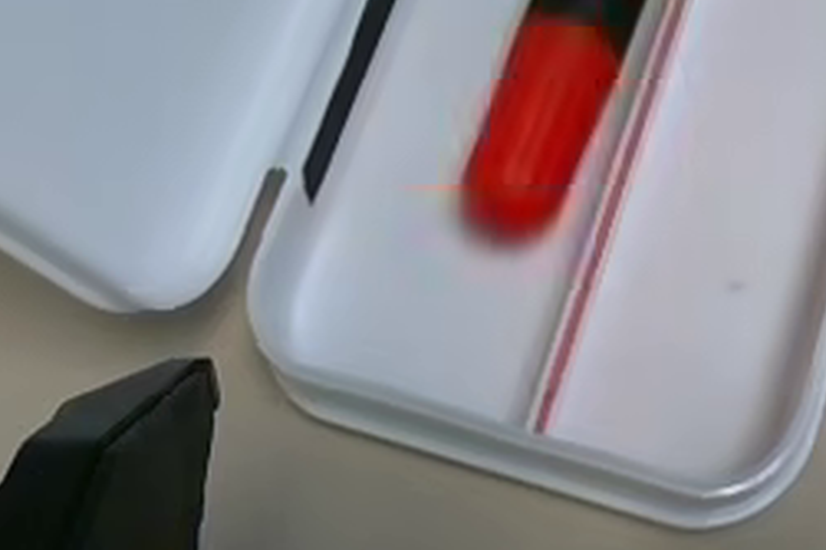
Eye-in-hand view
Based on the photo, the length of the red cap at (561, 70) is estimated at 3.5 cm.
The width across the red cap at (561, 70) works out to 1.6 cm.
Relative to the camera, the red cap at (561, 70) sits at a depth of 20.0 cm.
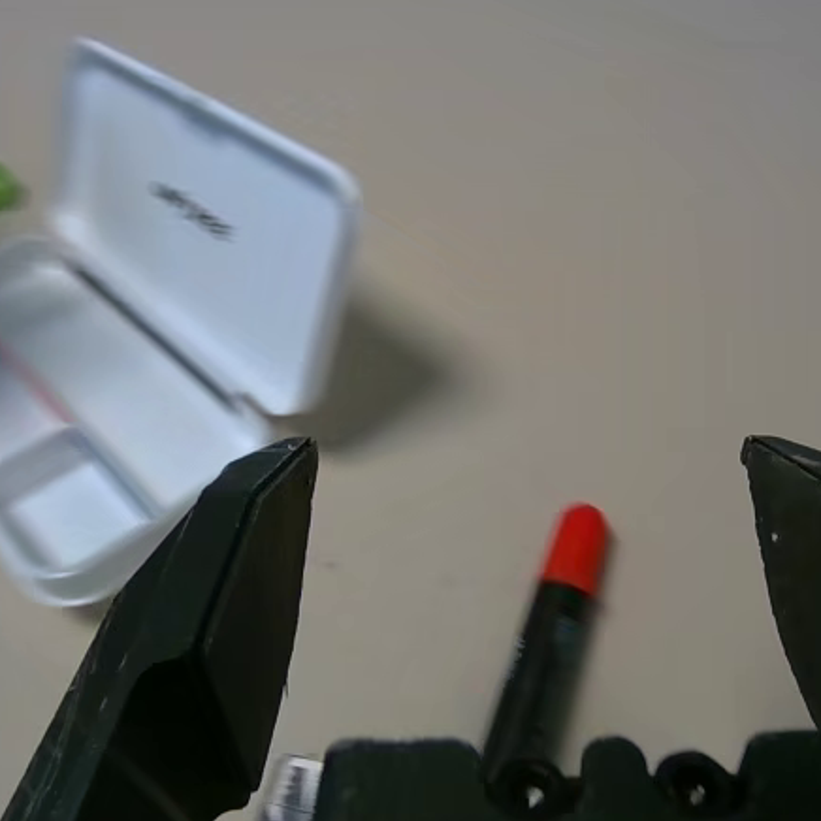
Relative to the camera, the red cap at (579, 548) sits at a depth of 22.3 cm.
